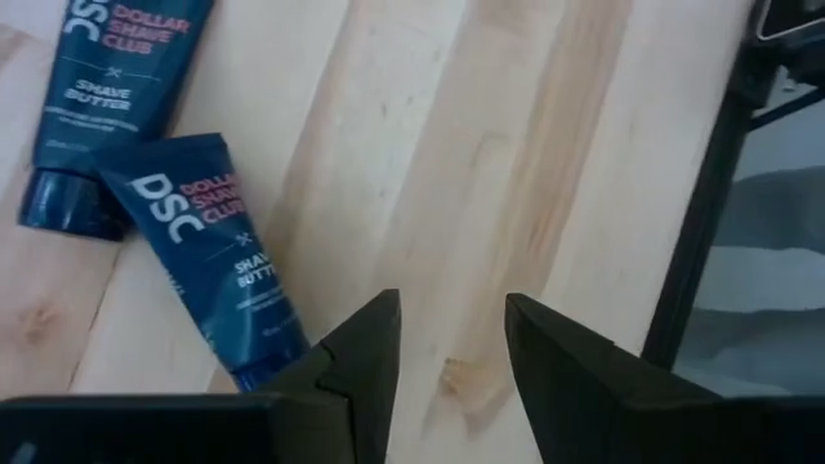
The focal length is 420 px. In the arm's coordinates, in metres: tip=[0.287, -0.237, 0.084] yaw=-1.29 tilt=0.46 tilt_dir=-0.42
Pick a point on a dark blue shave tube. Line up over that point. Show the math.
Dark blue shave tube: pixel (126, 38)
Where the gripper would land: (388, 279)
Error right in the image ≈ -0.096 m
Error up in the image ≈ 0.088 m
Image right, in the arm's axes = (cos(yaw), sin(yaw)) = (cos(-1.29), sin(-1.29)) = (0.277, -0.961)
Image up, in the arm's axes = (-sin(yaw), cos(yaw)) = (0.961, 0.277)
Move = error right × image right + error up × image up = -0.096 × (0.277, -0.961) + 0.088 × (0.961, 0.277) = (0.058, 0.117) m
Target = tip + move = (0.287, -0.237) + (0.058, 0.117) = (0.345, -0.120) m
Length of the move = √(0.058² + 0.117²) = 0.131 m
Lined up to begin with (within 0.02 m)? 0.131 ≥ 0.02, so no
